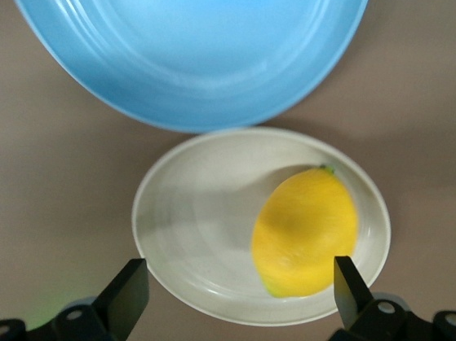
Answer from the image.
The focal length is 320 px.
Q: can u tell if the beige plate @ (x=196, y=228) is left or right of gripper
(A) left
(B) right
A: (A)
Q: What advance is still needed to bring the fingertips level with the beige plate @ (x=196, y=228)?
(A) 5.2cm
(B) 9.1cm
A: (B)
